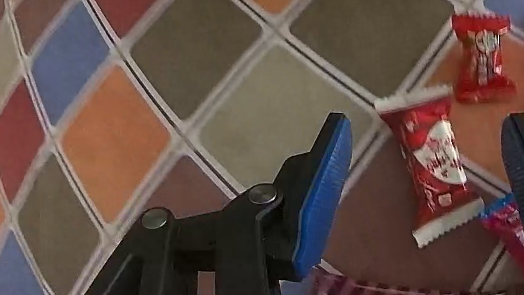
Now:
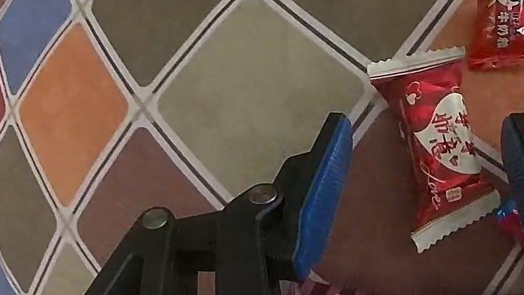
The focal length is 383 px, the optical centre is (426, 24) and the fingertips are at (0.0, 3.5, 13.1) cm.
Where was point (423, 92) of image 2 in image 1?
[419, 121]
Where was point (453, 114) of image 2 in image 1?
[443, 138]
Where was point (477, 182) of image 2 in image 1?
[463, 190]
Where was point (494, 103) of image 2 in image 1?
[477, 129]
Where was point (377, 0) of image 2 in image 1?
[381, 47]
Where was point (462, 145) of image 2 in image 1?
[450, 162]
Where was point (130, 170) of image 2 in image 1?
[173, 192]
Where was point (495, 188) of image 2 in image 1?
[479, 196]
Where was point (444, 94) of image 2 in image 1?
[436, 122]
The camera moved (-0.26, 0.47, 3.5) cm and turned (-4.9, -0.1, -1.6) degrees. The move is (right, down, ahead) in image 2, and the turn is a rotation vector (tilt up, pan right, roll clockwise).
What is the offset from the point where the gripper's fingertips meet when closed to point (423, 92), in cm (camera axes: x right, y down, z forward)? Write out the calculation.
In image 1: (419, 121)
Lens distortion: small
With the camera's turn undone = (419, 121) rotated by (4.9, 0.1, 1.6) degrees = (418, 87)
Disparity in x = 418 − 423 = -5 px, too small to triangulate
Estimated depth ≈ 12.1 cm
Right of the camera = (x − centre x) × depth ÷ focal length = (423 − 426) × 12.1 ÷ 383 = -0.1 cm
Down from the camera = (y − centre y) × depth ÷ focal length = (92 − 24) × 12.1 ÷ 383 = 2.1 cm
From the fingertips = (right, down, depth) − fingertips = (-0.1, 2.1, 12.1) − (0.0, 3.5, 13.1) = (-0.1, -1.4, -1.0) cm
Between the fingers? maybe
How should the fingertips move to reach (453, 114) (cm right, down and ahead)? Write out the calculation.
In image 1: (443, 138)
Lens distortion: small
With the camera's turn undone = (443, 138) rotated by (4.9, 0.1, 1.6) degrees = (441, 104)
Disparity in x = 441 − 453 = -12 px
Pixels from centre = 441 − 426 = 15 px
Depth = (focal length × move right − pixels from centre × move ahead) ÷ disparity = (383 × (-0.26) − 15 × 3.5) ÷ (-12) = (-99.58 − 52.5) ÷ (-12) = -152.08 ÷ (-12) = 12.7 cm
Right of the camera = (x − centre x) × depth ÷ focal length = (453 − 426) × 12.7 ÷ 383 = 0.9 cm
Down from the camera = (y − centre y) × depth ÷ focal length = (114 − 24) × 12.7 ÷ 383 = 3.0 cm
From the fingertips = (right, down, depth) − fingertips = (0.9, 3.0, 12.7) − (0.0, 3.5, 13.1) = (0.9, -0.5, -0.4) cm
Between the fingers? yes
